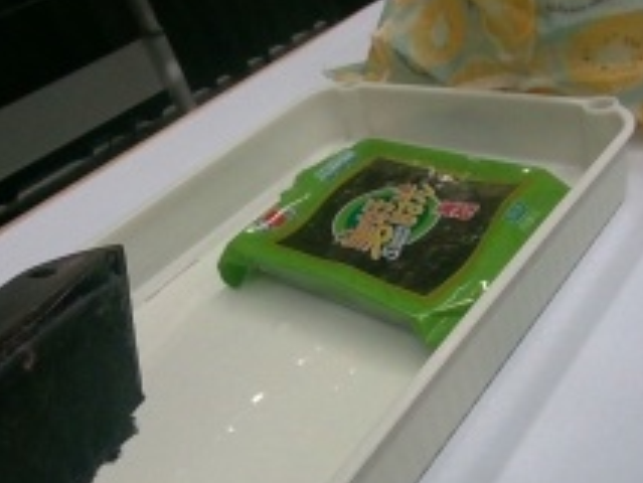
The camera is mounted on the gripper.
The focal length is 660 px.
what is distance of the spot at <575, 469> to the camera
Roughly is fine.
It's 0.20 meters away.
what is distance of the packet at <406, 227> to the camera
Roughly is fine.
It's 0.29 meters away.
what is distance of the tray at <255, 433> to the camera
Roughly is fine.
It's 0.25 meters away.
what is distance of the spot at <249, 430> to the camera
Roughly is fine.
It's 0.25 meters away.
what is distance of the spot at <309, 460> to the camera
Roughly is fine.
It's 0.23 meters away.
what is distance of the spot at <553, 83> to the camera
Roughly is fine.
It's 0.34 meters away.
